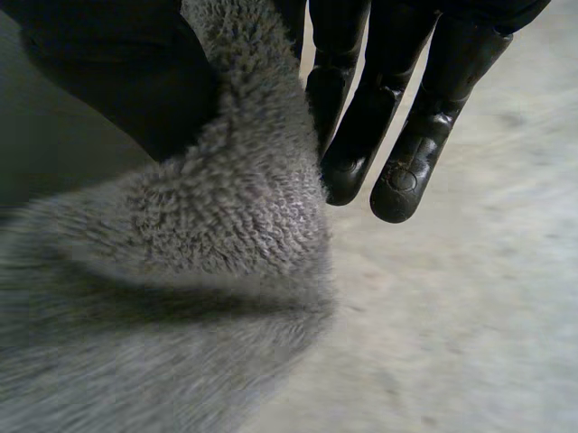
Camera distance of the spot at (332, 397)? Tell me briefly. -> Roughly 20.6 in.
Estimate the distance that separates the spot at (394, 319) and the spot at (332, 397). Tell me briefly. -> Just about 6.0 in.
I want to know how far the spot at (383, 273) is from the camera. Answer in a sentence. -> The depth is 23.6 in.
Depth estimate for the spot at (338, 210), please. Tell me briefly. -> 25.4 in from the camera.
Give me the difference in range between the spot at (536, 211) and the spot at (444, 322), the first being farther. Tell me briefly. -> 3.4 in more distance.
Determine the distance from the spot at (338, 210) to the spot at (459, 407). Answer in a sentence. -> That's roughly 14.0 in.
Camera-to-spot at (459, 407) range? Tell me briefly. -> 20.4 in or so.
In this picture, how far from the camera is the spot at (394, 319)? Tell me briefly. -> About 22.4 in from the camera.
